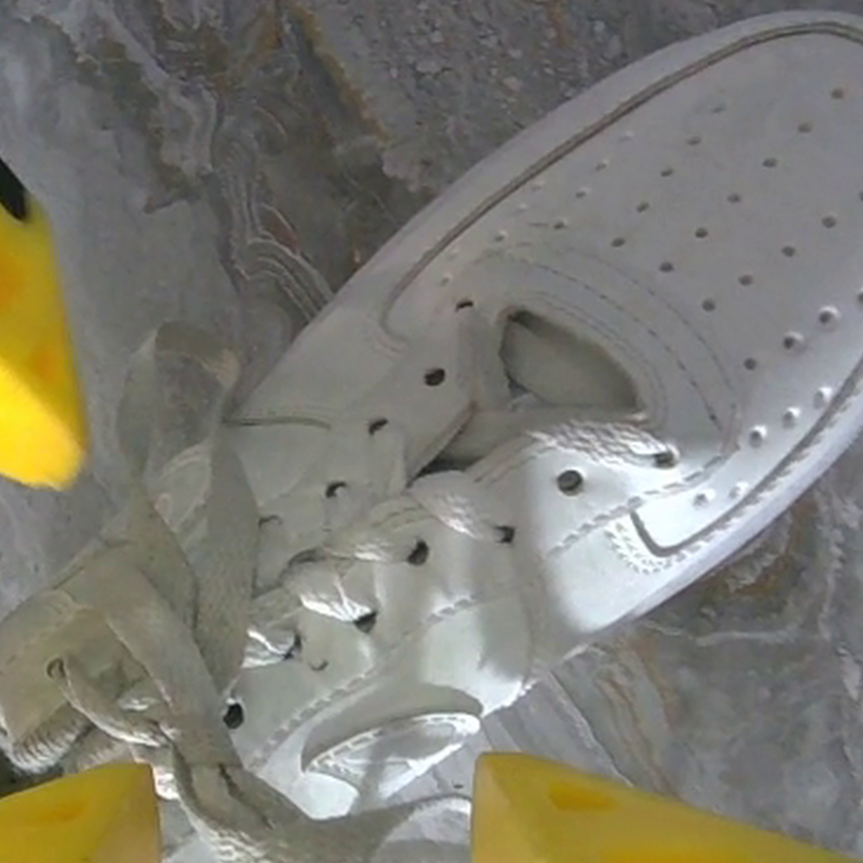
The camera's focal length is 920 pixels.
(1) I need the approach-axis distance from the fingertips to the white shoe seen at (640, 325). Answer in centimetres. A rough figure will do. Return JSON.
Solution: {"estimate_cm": 7}
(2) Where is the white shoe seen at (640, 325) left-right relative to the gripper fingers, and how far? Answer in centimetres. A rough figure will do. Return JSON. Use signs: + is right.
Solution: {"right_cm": 5}
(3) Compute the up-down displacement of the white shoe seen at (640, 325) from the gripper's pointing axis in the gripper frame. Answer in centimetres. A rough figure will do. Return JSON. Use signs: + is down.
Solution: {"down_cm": -3}
